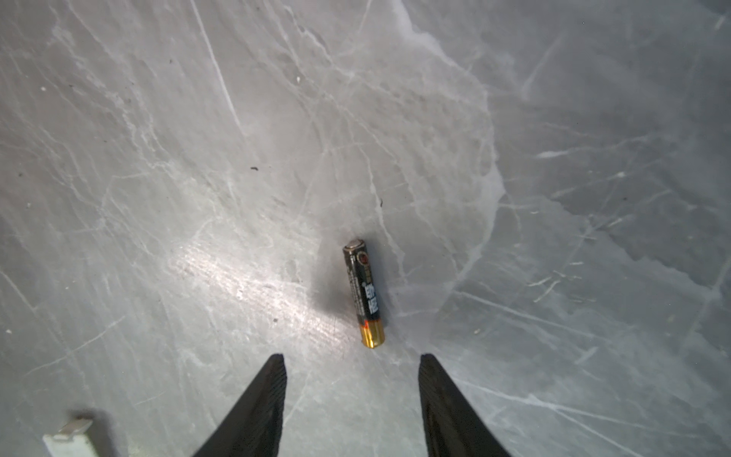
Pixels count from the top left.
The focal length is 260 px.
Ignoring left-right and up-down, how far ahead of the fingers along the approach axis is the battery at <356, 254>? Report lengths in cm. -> 2.7 cm
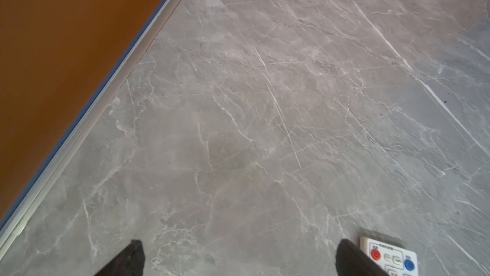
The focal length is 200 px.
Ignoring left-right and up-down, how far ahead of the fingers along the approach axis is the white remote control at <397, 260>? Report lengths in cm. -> 5.8 cm
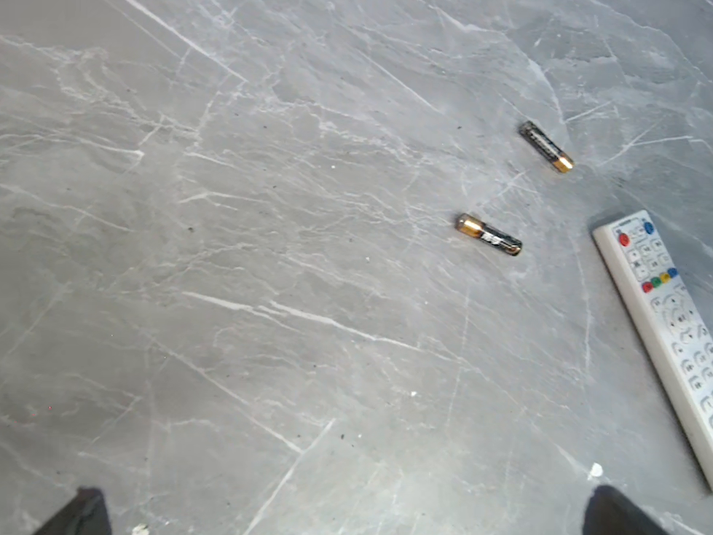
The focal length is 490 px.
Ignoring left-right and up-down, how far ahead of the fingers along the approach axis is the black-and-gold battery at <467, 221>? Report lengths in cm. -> 20.4 cm
